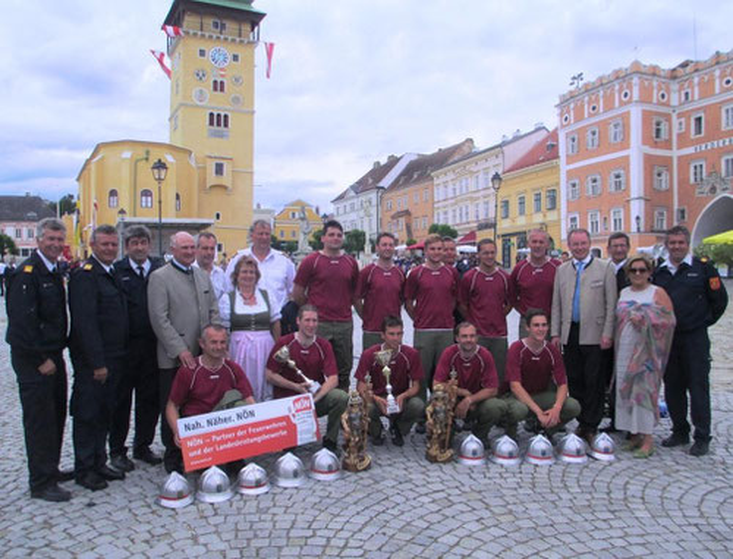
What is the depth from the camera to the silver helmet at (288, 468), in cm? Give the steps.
Opposite edges: (289, 451), (289, 488)
Actual size across the view ≈ 28.7 cm
Apparent size = 488 − 451 = 37 px
Focal length ≈ 600 px
Depth = focal length × actual size ÷ apparent size = 600 × 28.7 ÷ 37 = 465.4 cm
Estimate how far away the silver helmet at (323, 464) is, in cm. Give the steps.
Opposite edges: (325, 447), (325, 481)
Actual size across the view ≈ 27.1 cm
Apparent size = 481 − 447 = 34 px
Depth = focal length × actual size ÷ apparent size = 600 × 27.1 ÷ 34 = 478.2 cm
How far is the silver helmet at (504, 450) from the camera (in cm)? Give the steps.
Opposite edges: (505, 434), (505, 466)
Actual size across the view ≈ 27.5 cm
Apparent size = 466 − 434 = 32 px
Depth = focal length × actual size ÷ apparent size = 600 × 27.5 ÷ 32 = 515.6 cm
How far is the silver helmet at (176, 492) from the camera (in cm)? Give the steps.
Opposite edges: (176, 471), (176, 509)
Actual size across the view ≈ 27.0 cm
Apparent size = 509 − 471 = 38 px
Depth = focal length × actual size ÷ apparent size = 600 × 27.0 ÷ 38 = 426.3 cm
